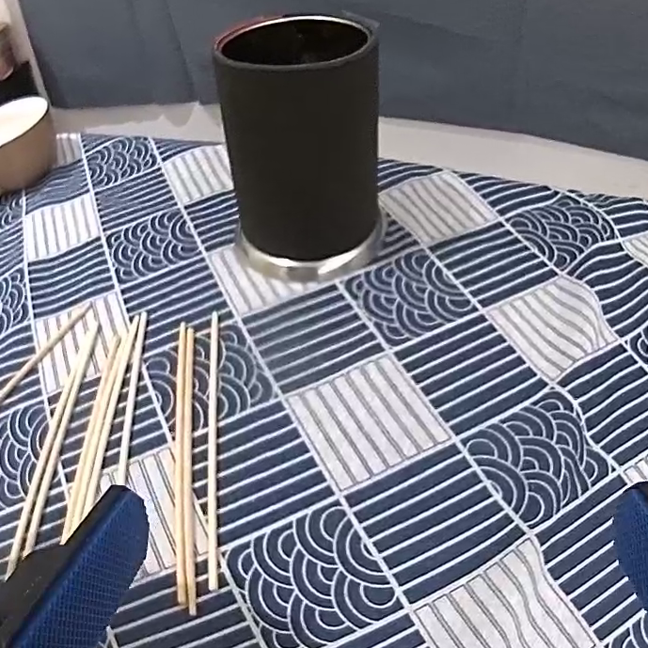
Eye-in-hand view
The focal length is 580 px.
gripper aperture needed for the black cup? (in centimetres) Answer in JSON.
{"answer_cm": 9.8}

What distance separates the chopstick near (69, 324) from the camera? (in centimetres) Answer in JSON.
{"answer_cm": 38.5}

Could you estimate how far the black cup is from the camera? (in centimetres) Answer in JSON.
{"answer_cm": 30.6}

